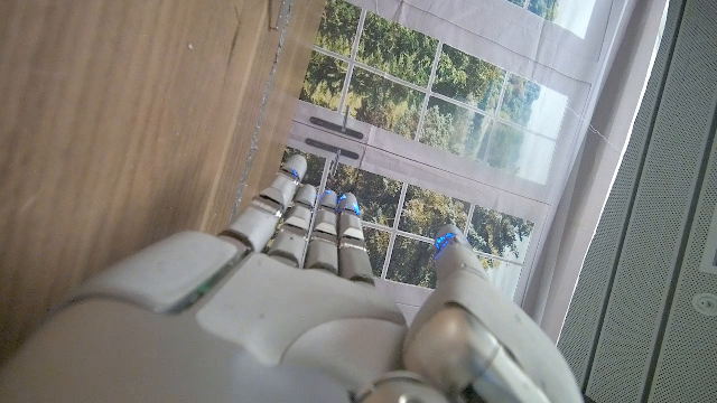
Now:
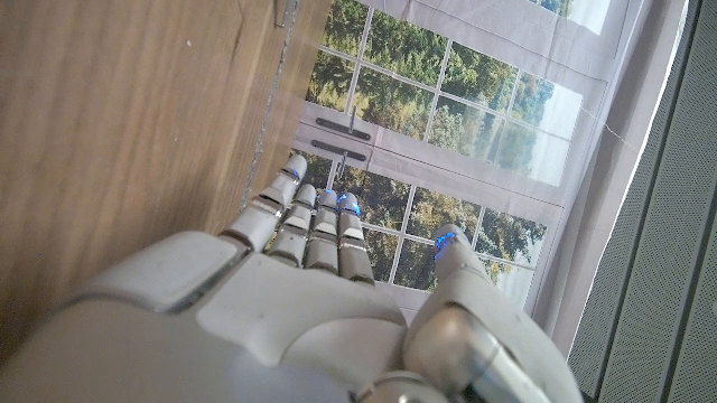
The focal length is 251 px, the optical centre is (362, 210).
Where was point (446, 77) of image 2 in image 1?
[437, 78]
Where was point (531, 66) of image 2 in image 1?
[519, 68]
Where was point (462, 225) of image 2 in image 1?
[452, 222]
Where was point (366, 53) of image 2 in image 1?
[359, 53]
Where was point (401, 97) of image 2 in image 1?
[393, 97]
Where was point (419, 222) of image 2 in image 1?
[411, 218]
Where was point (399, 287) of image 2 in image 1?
[391, 282]
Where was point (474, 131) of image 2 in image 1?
[464, 130]
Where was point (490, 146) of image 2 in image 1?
[479, 145]
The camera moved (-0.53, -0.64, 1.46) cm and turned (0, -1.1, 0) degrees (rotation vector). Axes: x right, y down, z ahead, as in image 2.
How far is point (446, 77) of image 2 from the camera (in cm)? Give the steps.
Match in image 1: (437, 78)
Lens distortion: small, but non-square pixels can throw off triangulation
Depth by eye: about 60.0 cm
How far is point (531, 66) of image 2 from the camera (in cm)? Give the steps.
Match in image 1: (519, 68)
Lens distortion: small, but non-square pixels can throw off triangulation
Depth by eye: about 63.2 cm
